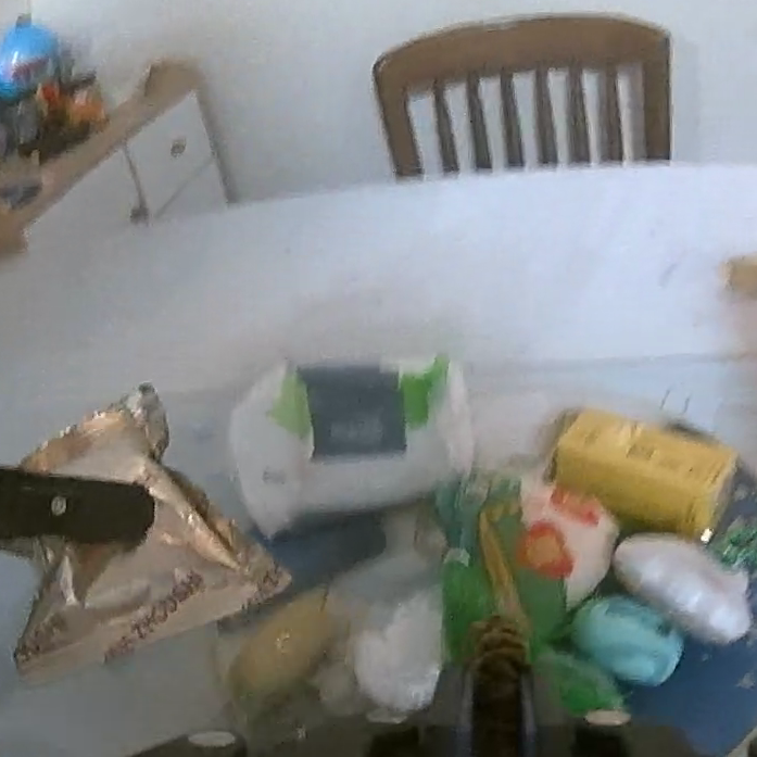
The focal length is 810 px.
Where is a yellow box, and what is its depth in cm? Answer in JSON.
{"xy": [659, 479], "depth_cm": 31.7}
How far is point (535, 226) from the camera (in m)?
0.571
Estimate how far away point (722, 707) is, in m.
0.274
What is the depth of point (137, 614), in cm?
24.7
